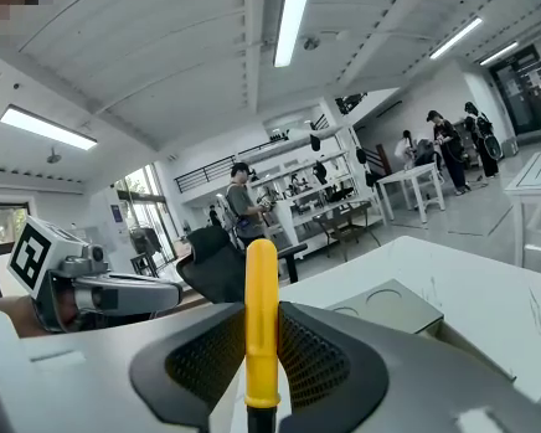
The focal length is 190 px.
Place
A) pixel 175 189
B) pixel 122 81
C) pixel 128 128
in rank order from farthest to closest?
1. pixel 175 189
2. pixel 128 128
3. pixel 122 81

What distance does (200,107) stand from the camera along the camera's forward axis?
104.95 inches

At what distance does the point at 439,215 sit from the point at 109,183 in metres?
5.776

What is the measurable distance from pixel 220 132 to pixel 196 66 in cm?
145.0

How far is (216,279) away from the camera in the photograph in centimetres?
102.6

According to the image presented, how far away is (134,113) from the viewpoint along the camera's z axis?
6.723 ft

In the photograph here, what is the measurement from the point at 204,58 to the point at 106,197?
13.046ft

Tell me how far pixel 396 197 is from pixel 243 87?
406.3 cm

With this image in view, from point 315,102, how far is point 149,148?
10.821 ft

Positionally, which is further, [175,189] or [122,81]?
[175,189]

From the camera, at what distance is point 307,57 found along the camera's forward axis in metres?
2.310

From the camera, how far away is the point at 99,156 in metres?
2.393

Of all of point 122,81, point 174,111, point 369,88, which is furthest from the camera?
point 369,88

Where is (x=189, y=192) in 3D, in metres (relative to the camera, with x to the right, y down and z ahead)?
(-2.246, -0.650, 4.886)

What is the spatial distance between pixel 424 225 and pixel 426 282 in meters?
2.522

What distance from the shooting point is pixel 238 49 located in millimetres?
1672

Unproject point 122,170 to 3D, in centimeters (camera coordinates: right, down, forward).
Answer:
(-283.1, -87.0, 294.4)

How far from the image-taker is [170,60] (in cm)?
153.4

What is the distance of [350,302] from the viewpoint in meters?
0.420

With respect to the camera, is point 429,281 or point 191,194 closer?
point 429,281

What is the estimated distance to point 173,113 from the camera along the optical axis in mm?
2495

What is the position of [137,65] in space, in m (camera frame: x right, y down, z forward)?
(-1.398, -1.596, 1.368)
